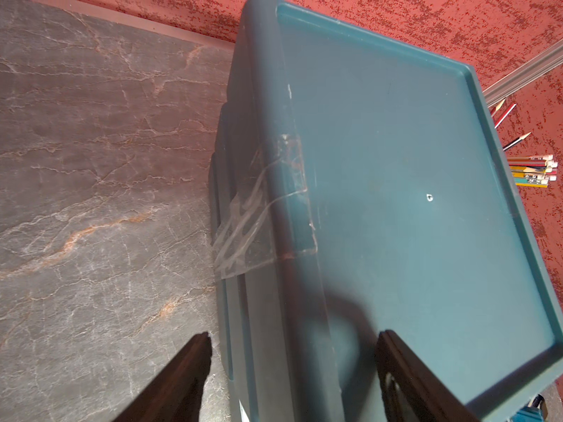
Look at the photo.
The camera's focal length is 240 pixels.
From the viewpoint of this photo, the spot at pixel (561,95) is 49.2 centimeters away.
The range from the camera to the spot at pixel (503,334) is 12.6 centimeters.
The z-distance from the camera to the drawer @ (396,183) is 12.4 centimeters.
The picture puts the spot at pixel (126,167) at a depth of 28.5 centimeters.
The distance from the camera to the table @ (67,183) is 26.2 centimeters.
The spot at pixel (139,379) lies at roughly 24.1 centimeters from the camera.
